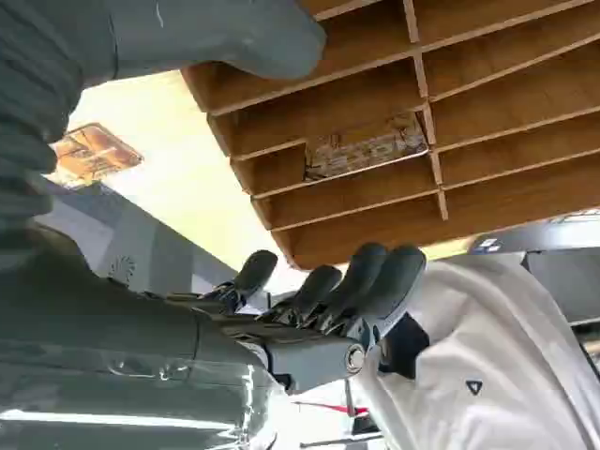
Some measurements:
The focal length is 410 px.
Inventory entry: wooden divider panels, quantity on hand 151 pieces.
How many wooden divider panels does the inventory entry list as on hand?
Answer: The entry lists 151 pieces on hand.
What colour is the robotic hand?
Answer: Dark grey
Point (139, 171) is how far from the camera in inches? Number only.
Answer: 14.9
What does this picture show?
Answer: It shows a dark robotic hand in front of a brown wooden structure with compartments, with a piece of pale fabric at the lower right.
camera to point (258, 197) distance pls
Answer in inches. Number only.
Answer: 8.9
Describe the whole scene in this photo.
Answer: A dark robotic hand with jointed fingers fills the left side and reaches toward the middle of the view. Above it is a brown wooden structure divided into compartments, seen at a tilt. At the lower right is light-coloured fabric with a small dark triangular logo, and a bright yellowish surface shows at the upper left.
